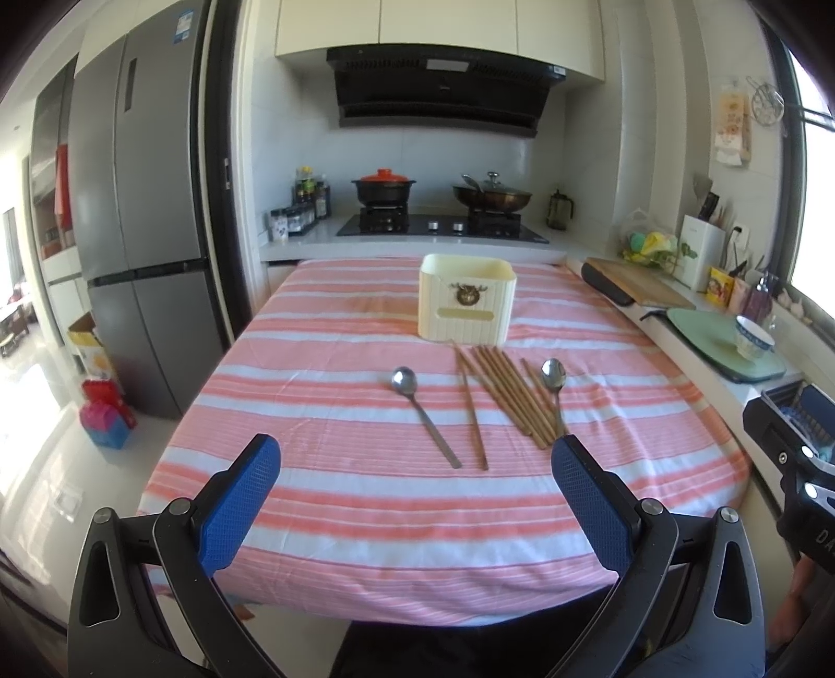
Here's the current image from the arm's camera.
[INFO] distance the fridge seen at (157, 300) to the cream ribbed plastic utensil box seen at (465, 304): 114 cm.
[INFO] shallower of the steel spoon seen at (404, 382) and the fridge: The steel spoon.
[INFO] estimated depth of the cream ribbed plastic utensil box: 52 cm.
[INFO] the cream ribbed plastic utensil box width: 16 cm.
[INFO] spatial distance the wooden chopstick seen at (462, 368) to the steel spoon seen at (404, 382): 10 cm.
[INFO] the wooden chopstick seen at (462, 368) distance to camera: 50 cm.
